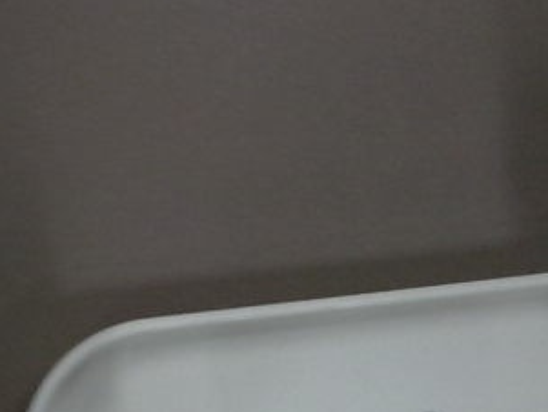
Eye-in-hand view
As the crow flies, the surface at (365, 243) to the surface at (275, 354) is 0.037 m.
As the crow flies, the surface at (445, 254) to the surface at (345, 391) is 0.045 m.
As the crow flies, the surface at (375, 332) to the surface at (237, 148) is 0.060 m.
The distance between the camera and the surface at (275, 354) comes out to 0.212 m.
